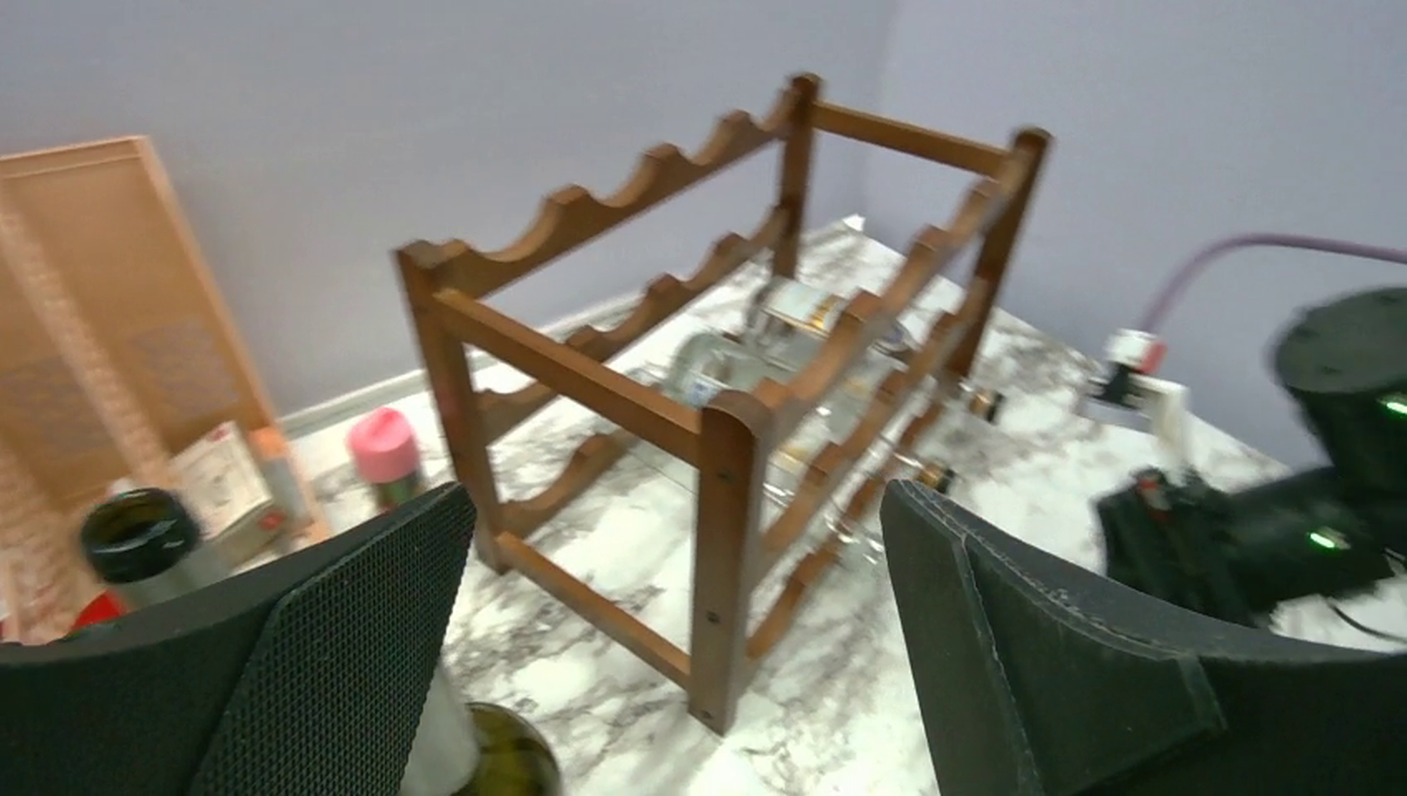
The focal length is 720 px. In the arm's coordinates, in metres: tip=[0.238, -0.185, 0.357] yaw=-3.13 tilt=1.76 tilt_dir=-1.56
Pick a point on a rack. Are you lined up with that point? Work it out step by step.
Rack: pixel (457, 274)
Spot straight below the gripper: below the picture
Error right in the picture ≈ -0.126 m
Error up in the picture ≈ 0.253 m
Picture right, in the arm's axes = (cos(yaw), sin(yaw)) = (cos(-3.13), sin(-3.13)) = (-1.000, -0.012)
Picture up, in the arm's axes = (-sin(yaw), cos(yaw)) = (0.012, -1.000)
Move = error right × picture right + error up × picture up = -0.126 × (-1.000, -0.012) + 0.253 × (0.012, -1.000) = (0.129, -0.251) m
Goal = tip + move = (0.238, -0.185) + (0.129, -0.251) = (0.367, -0.436) m
Length of the move = √(0.129² + (-0.251)²) = 0.282 m
Lined up (within 0.02 m)? 0.282 ≥ 0.02, so no
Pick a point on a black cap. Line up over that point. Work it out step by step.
Black cap: pixel (138, 534)
Spot straight below the gripper: below the picture
Error right in the picture ≈ -0.156 m
Error up in the picture ≈ 0.035 m
Picture right, in the arm's axes = (cos(yaw), sin(yaw)) = (cos(-3.13), sin(-3.13)) = (-1.000, -0.012)
Picture up, in the arm's axes = (-sin(yaw), cos(yaw)) = (0.012, -1.000)
Move = error right × picture right + error up × picture up = -0.156 × (-1.000, -0.012) + 0.035 × (0.012, -1.000) = (0.156, -0.033) m
Goal = tip + move = (0.238, -0.185) + (0.156, -0.033) = (0.394, -0.218) m
Length of the move = √(0.156² + (-0.033)²) = 0.159 m
Already lined up (within 0.02 m)? 0.159 ≥ 0.02, so no
